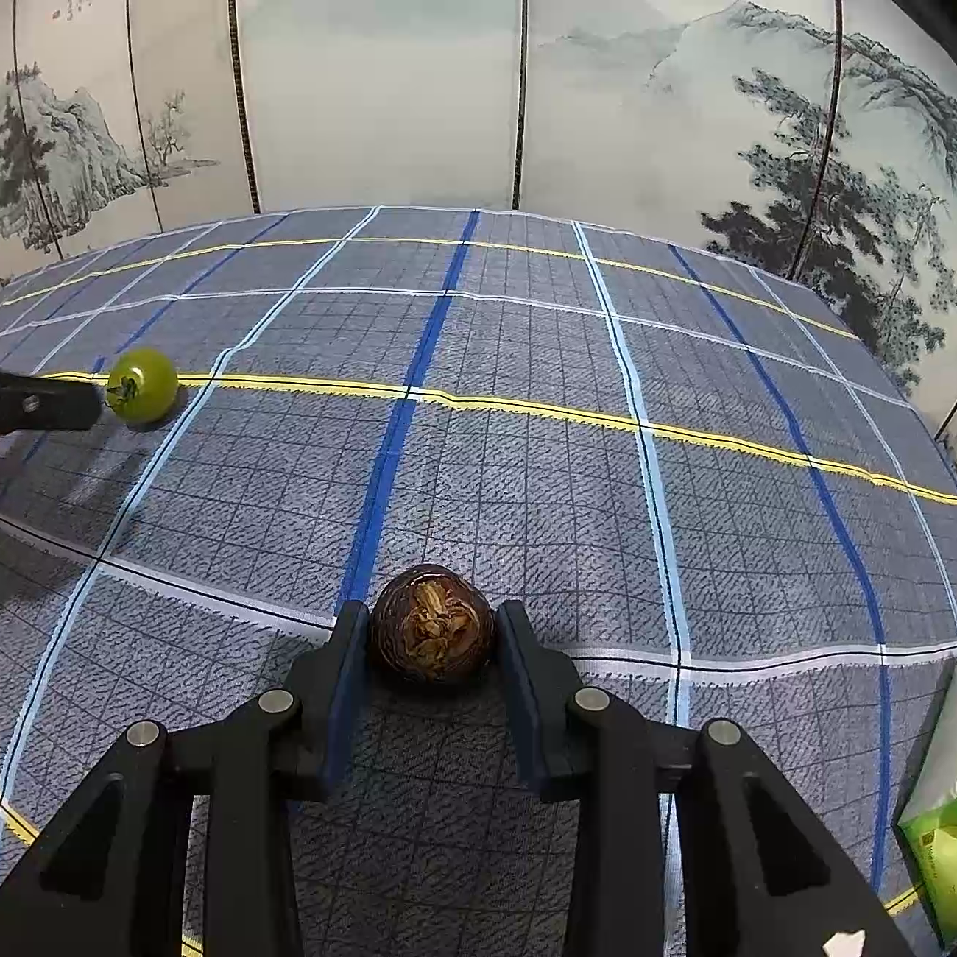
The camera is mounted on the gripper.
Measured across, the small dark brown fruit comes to 3.2 centimetres.
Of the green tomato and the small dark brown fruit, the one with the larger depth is the green tomato.
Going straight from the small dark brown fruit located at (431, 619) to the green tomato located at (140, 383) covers 16.5 centimetres.
